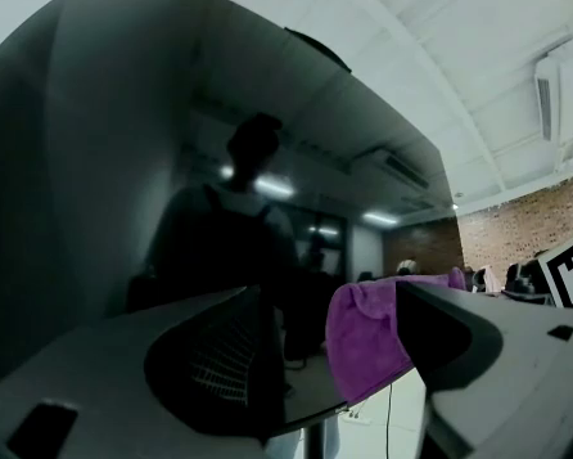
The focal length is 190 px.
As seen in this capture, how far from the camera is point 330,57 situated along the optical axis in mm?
416

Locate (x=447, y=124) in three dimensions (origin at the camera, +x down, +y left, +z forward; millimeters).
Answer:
(-1261, -1966, 1637)

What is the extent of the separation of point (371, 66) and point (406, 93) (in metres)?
0.520

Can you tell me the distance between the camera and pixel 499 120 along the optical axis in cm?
127.3

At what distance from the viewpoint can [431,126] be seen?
176.5cm

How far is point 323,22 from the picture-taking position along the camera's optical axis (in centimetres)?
97.1

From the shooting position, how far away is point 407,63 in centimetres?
109.7

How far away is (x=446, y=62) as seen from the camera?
0.954 meters

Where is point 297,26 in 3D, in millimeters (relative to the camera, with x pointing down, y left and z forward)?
(-1580, 10, 1045)

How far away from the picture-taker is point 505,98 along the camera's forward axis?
3.198 feet

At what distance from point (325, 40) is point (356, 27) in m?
0.284

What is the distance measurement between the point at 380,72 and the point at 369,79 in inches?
5.19

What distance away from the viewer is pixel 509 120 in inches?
46.95

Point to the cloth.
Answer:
(366, 338)
